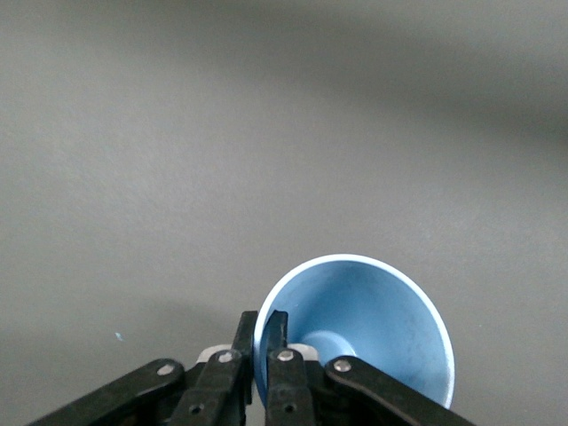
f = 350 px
The distance from the camera to the spot at pixel [461, 213] is 13.7 inches.
The spot at pixel [548, 335] sits 13.1 inches from the camera.
The spot at pixel [390, 103] lies at roughly 14.3 inches from the camera.
The spot at pixel [30, 107] has a depth from the camera of 13.1 inches.
The distance from the spot at pixel [390, 103] to the spot at pixel [263, 290] is 9.2 inches.
